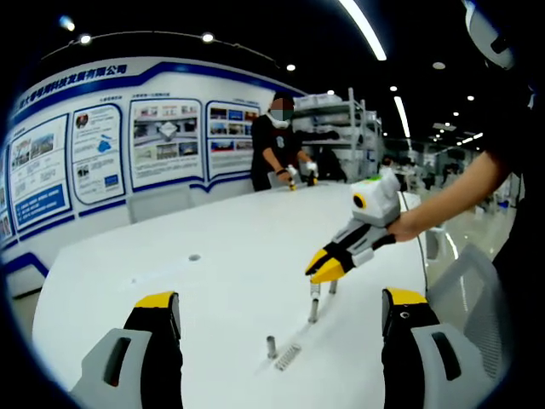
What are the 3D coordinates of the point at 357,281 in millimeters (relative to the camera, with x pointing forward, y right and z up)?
(380, 192, -176)

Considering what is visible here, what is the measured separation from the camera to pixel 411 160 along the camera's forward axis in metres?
4.094

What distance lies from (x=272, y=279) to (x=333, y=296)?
151 millimetres

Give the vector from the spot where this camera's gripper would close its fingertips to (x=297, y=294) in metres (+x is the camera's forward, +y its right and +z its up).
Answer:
(0.244, 0.040, -0.128)

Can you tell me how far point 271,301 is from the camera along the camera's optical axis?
0.342 metres

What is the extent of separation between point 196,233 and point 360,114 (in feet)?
9.758

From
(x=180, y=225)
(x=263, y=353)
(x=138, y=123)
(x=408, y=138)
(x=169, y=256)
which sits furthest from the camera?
(x=408, y=138)

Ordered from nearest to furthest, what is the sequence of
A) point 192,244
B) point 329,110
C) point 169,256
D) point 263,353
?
point 263,353, point 169,256, point 192,244, point 329,110

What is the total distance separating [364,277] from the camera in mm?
392

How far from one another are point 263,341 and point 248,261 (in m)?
0.268

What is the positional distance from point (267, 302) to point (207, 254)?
276mm

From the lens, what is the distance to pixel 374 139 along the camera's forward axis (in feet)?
9.706

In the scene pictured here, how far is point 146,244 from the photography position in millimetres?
556

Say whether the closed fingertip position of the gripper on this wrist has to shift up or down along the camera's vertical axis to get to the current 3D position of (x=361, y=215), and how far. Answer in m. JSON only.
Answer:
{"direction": "up", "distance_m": 0.048}

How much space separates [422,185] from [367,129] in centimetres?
272.9

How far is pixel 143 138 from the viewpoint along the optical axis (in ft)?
4.903

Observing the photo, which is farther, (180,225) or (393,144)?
(393,144)

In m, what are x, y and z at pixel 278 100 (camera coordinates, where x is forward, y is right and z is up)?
(1.416, 0.005, 0.966)

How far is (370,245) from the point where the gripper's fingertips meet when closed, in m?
0.170

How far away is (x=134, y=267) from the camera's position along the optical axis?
1.335ft

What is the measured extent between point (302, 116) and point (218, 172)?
179.2cm

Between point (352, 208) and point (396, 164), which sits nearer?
point (352, 208)

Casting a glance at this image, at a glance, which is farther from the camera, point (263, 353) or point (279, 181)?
point (279, 181)

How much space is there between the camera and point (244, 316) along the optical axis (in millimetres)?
300

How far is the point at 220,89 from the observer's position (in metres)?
2.053

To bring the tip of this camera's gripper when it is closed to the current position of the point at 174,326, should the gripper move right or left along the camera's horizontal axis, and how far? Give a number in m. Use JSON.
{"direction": "left", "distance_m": 0.056}

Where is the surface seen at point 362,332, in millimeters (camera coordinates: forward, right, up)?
(239, 151, -220)
